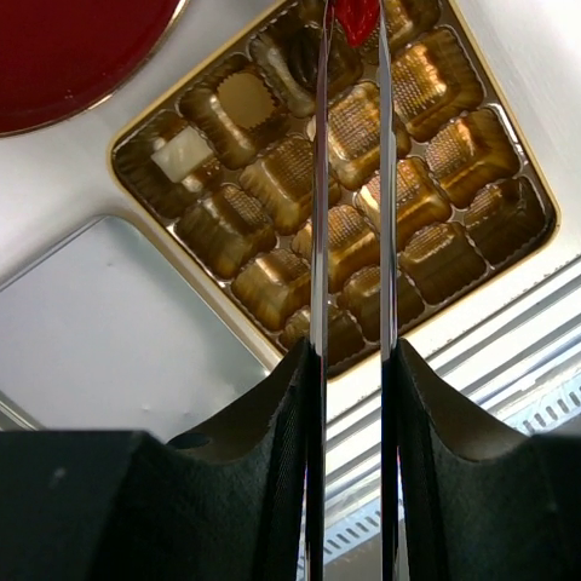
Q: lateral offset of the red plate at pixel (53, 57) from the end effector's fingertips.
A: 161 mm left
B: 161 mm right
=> A: 161 mm left
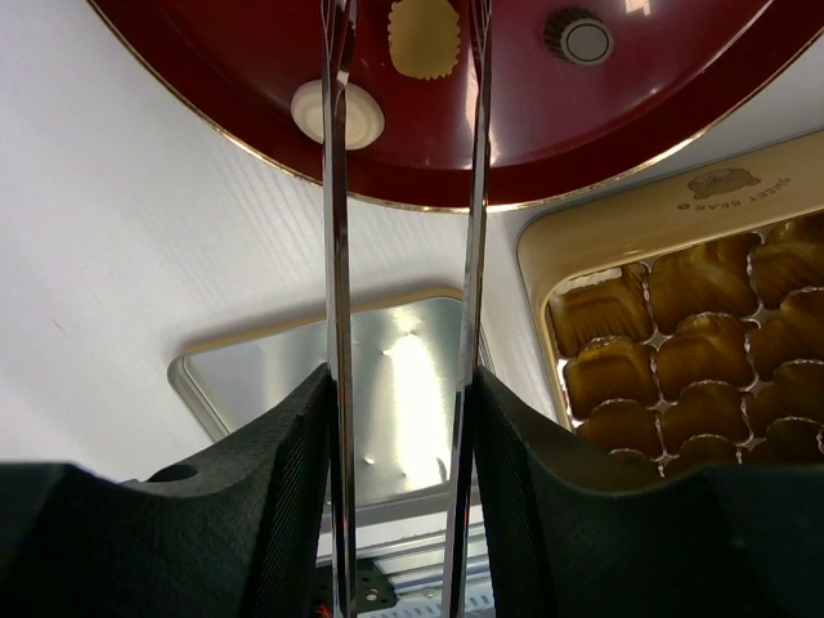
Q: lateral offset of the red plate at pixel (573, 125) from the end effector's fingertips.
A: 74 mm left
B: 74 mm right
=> B: 74 mm right
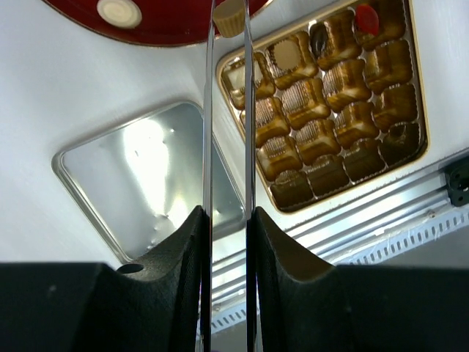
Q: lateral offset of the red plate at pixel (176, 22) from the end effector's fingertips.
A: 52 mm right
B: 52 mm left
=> B: 52 mm left
